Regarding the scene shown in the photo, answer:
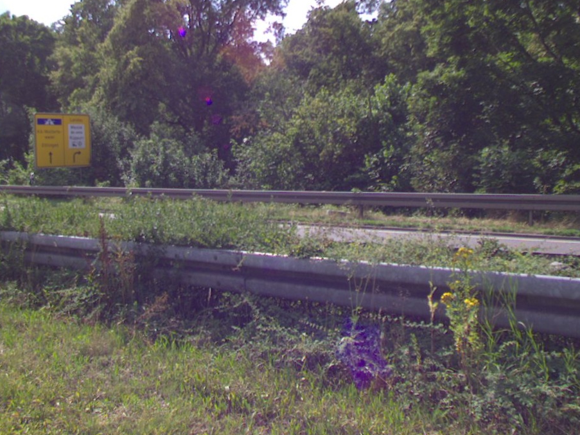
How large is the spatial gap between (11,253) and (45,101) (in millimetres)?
67350

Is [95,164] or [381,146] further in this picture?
[95,164]

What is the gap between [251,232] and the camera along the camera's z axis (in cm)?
492

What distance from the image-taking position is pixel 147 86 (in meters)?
31.8

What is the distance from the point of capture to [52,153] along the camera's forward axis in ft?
86.2

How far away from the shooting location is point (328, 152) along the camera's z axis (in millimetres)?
20828

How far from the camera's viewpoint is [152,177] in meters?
25.0

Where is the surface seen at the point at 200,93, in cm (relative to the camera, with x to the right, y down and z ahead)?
(-505, -678, 3535)

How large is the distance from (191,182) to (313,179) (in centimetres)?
518

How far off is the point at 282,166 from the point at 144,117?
12.9m

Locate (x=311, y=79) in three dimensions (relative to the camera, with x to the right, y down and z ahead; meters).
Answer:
(1.57, -9.82, 46.54)

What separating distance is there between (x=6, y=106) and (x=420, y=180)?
219 feet

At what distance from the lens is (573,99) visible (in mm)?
15634

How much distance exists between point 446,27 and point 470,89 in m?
1.74

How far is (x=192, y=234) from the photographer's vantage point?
16.1ft

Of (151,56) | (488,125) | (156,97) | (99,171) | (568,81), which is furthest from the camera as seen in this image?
(156,97)

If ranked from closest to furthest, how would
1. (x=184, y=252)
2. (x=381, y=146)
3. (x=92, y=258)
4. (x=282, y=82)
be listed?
(x=184, y=252), (x=92, y=258), (x=381, y=146), (x=282, y=82)

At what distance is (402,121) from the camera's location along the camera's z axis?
2169cm

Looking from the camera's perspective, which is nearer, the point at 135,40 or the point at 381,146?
the point at 381,146

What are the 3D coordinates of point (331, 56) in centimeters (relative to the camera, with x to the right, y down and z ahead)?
(284, -1080, 4391)

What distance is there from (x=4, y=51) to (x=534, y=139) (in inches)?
2315

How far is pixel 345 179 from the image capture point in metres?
22.0
